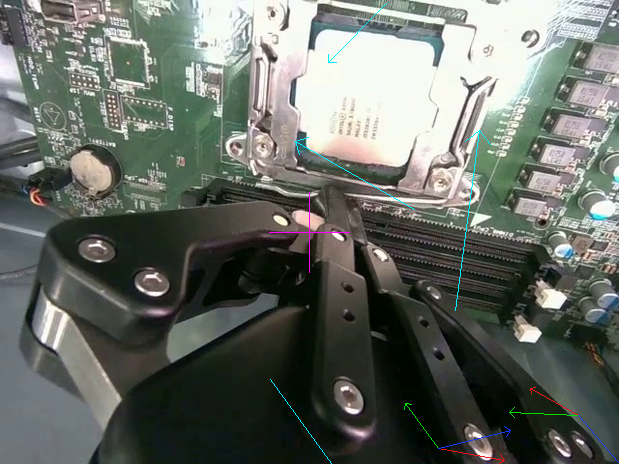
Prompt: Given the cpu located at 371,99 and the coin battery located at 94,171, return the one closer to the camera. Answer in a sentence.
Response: The closer one is the cpu.

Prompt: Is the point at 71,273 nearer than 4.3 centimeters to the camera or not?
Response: nope

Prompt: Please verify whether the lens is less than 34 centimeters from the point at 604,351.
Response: yep

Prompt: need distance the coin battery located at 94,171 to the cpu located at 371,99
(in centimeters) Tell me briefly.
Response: Somewhere around 12.7 centimeters.

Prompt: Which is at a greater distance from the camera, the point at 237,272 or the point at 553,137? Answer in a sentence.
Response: The farther one is the point at 553,137.

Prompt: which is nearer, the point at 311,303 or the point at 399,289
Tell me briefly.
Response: Should be the point at 311,303.

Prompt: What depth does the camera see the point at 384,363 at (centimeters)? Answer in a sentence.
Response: That's 8.5 centimeters.

